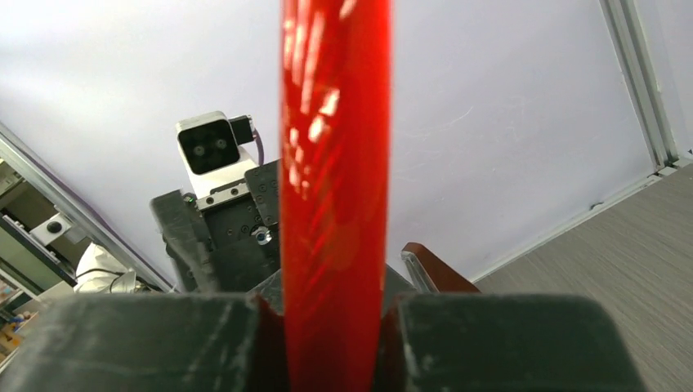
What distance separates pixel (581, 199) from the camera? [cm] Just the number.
75.7
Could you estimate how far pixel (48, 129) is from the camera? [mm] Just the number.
646
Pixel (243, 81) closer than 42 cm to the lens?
Nope.
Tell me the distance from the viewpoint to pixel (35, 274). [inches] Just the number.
119.3
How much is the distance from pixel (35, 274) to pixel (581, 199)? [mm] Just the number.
3992
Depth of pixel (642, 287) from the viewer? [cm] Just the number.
52.8
